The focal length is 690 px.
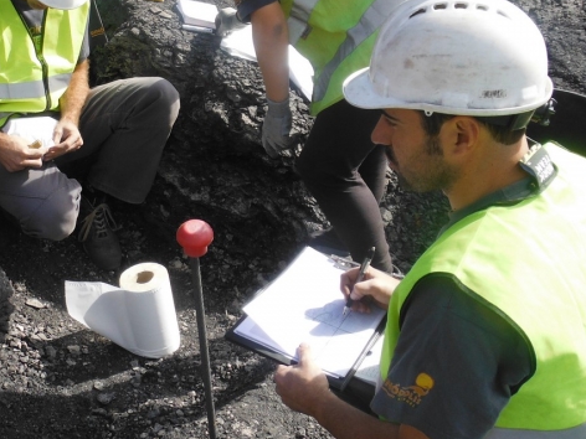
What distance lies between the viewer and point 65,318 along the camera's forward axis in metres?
3.00

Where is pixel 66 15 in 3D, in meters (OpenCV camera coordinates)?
(-1.02, -0.92, 2.97)

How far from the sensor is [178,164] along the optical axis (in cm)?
346

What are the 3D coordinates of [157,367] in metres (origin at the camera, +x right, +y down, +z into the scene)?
(-0.56, 0.61, 2.85)

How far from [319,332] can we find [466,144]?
2.57ft

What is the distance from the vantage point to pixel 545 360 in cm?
136

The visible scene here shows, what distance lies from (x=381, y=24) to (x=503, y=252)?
123 cm

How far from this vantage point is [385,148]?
9.32 feet

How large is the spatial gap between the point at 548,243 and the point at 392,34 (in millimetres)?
573

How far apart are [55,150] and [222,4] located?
5.18 feet

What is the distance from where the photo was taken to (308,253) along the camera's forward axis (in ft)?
7.80

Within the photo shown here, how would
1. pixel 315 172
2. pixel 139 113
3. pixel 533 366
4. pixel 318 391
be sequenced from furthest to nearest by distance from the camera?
pixel 139 113 > pixel 315 172 > pixel 318 391 > pixel 533 366

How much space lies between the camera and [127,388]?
2.75 metres

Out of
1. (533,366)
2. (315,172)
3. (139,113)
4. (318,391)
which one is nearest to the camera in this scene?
(533,366)

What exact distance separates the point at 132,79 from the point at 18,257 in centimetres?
100

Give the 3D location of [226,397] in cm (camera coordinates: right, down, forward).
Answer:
(-27, 70, 278)

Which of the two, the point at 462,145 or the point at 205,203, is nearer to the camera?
the point at 462,145

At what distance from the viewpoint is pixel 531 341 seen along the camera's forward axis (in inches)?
52.4

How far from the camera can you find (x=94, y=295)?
2.76 meters

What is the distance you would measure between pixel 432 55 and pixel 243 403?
1704 millimetres

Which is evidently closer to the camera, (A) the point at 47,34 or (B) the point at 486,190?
(B) the point at 486,190

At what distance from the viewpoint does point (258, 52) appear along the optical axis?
2472 millimetres

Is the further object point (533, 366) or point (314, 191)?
point (314, 191)
